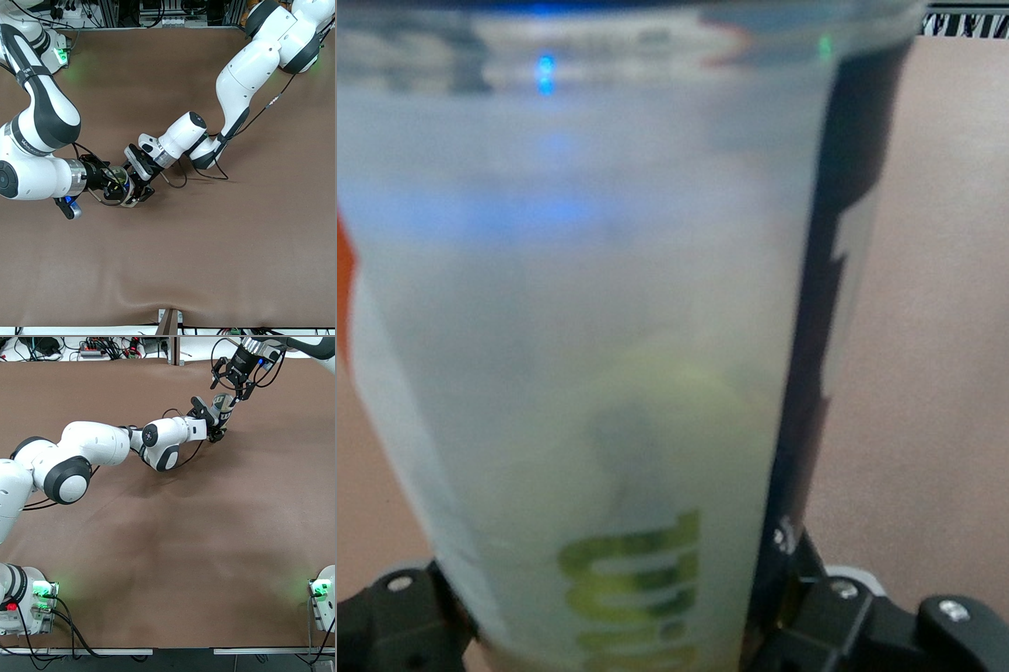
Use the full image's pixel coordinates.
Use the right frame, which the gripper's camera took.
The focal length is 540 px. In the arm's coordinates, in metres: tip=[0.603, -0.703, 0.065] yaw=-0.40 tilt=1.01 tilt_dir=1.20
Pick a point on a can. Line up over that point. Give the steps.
Can: at (585, 321)
Spot straight below the gripper: (658, 646)
Error right in the image ≈ 0.007 m, after correcting for the viewing angle (in raw pixels, the point is left of the landing spot)
Error up in the image ≈ -0.043 m, after correcting for the viewing angle (in raw pixels, the point is above the landing spot)
Image right, in the arm's axes = (cos(yaw), sin(yaw)) = (cos(-0.40), sin(-0.40)) = (0.921, -0.389)
Image up, in the arm's axes = (-sin(yaw), cos(yaw)) = (0.389, 0.921)
Move = error right × image right + error up × image up = 0.007 × (0.921, -0.389) + (-0.043) × (0.389, 0.921) = (-0.010, -0.042) m
Target = tip + move = (0.603, -0.703) + (-0.010, -0.042) = (0.593, -0.745) m
Distance to move = √((-0.010)² + (-0.042)²) = 0.043 m
Lined up before the move (within 0.02 m)? 0.043 ≥ 0.02, so no
